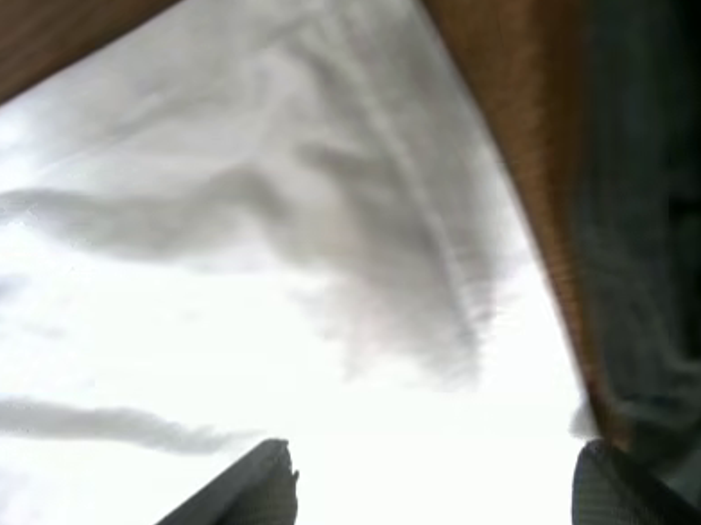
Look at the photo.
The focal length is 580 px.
What's the range from the camera to pixel 522,450? Report lengths in mm. Reply in plain English. Answer: It's roughly 142 millimetres from the lens.
Does pixel 312,42 or pixel 651,126 sit farther from the camera? Reply in plain English. Answer: It would be pixel 312,42.
In this picture, how far from the camera is pixel 519,386? Report lengths in mm. Reply in plain English. Answer: About 138 millimetres from the camera.
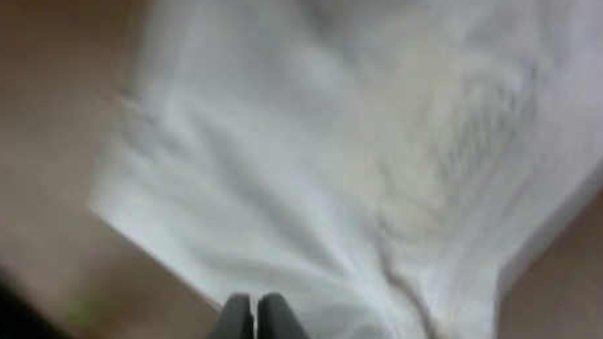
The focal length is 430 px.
What's the range from the camera to pixel 267,238? Report lengths in mm. Reply in plain English. Answer: It's roughly 238 millimetres from the lens.
In this picture, how far from the camera is pixel 96,4? Report lengths in mm. Reply in plain English. Answer: About 249 millimetres from the camera.
